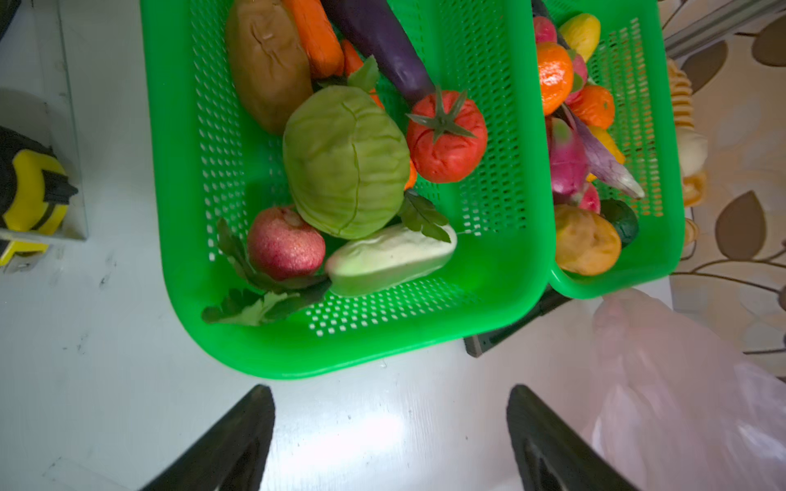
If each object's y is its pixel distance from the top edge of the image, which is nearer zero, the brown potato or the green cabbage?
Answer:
the brown potato
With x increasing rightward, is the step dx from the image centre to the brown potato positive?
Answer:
no
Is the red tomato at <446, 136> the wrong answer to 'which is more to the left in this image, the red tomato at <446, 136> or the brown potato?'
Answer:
yes
